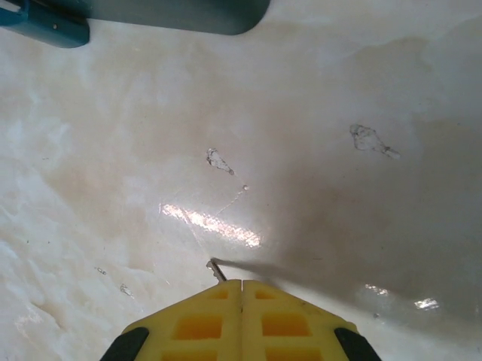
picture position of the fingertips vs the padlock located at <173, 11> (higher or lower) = lower
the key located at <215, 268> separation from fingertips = 2.9 cm
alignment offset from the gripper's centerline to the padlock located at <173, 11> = 2.0 cm left, 8.0 cm up
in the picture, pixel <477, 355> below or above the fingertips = below
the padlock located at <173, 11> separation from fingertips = 8.9 cm
